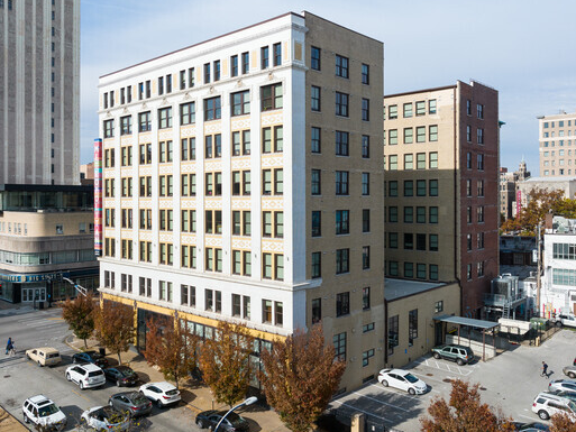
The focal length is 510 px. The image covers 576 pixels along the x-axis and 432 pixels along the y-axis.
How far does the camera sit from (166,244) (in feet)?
167

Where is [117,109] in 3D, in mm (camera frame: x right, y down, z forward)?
(-19037, -11911, 56681)

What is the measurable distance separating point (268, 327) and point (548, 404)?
2147cm

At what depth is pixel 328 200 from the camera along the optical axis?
41.8 meters

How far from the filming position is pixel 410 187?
62386 millimetres

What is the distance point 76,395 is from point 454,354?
34.6 meters

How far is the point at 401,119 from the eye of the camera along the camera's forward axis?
6307cm

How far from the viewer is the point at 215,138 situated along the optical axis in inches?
1781

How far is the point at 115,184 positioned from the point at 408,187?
1370 inches

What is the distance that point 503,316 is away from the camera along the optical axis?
2565 inches

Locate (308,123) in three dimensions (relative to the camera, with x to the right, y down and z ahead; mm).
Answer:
(1598, -7284, 40015)

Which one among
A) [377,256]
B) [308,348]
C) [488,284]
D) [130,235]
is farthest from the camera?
[488,284]

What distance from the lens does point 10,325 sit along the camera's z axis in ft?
218

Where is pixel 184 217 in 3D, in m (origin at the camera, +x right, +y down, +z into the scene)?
(-9.92, 0.10, 48.82)

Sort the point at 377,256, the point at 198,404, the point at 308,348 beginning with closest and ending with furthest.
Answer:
the point at 308,348, the point at 198,404, the point at 377,256

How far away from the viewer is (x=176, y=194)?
49.1 meters

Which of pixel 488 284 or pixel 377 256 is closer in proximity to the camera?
pixel 377 256

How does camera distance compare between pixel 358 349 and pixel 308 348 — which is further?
pixel 358 349

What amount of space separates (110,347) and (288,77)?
29436 millimetres

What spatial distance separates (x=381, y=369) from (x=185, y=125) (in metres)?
29.1

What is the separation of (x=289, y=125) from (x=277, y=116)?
5.03ft

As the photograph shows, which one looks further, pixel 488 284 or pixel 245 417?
pixel 488 284

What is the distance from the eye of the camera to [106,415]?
1354 inches
